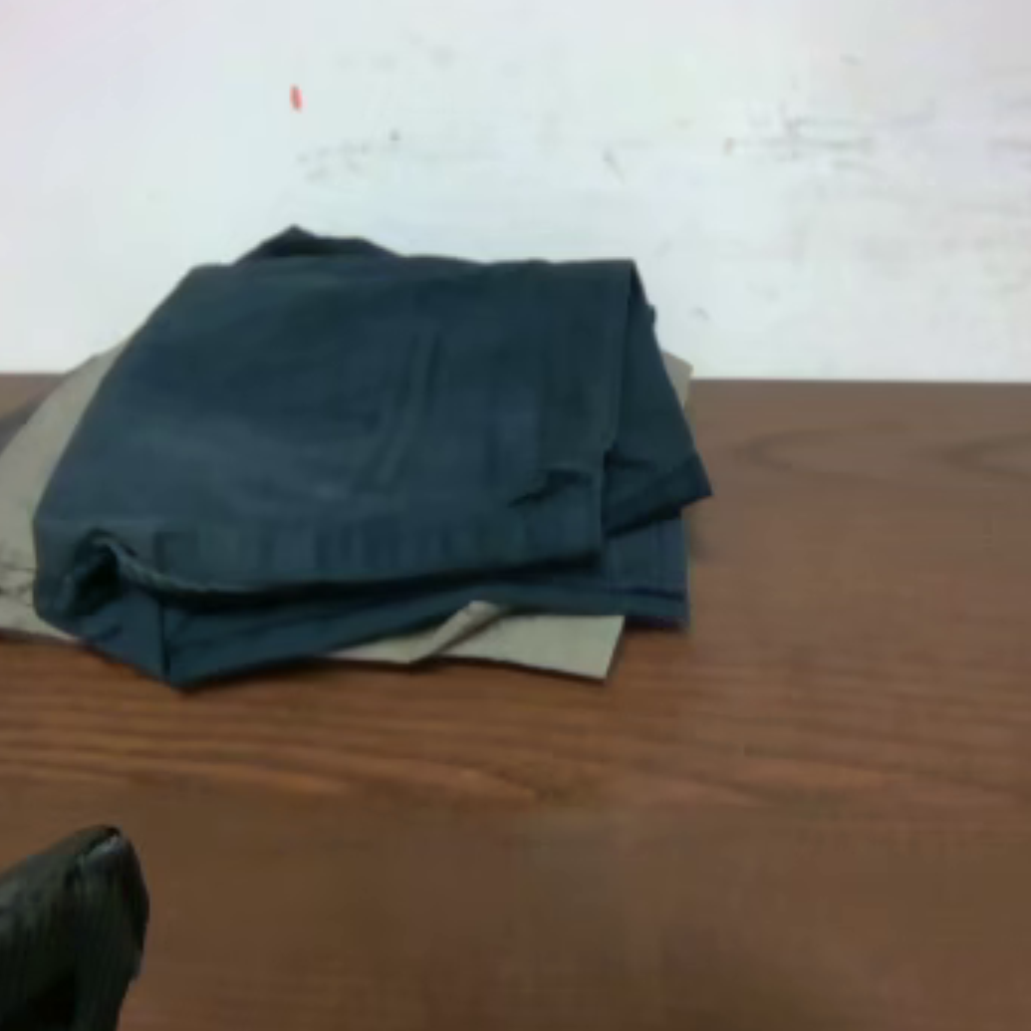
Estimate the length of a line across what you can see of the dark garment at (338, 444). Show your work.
Actual span: about 25.2 cm
Edge pixels: (51, 481), (676, 401)
Span in pixels = sqrt((676 - 51)^2 + (481 - 401)^2) = 630 px
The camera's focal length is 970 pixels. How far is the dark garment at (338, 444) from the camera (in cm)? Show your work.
Distance from the camera = focal length * actual span / span in pixels = 970 * 25.2 / 630 = 38.8 cm
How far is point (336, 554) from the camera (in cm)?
33.8
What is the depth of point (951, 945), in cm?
27.2
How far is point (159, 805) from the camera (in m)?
0.31
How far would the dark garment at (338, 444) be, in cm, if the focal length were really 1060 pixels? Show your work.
Distance from the camera = focal length * actual span / span in pixels = 1060 * 25.2 / 630 = 42.4 cm
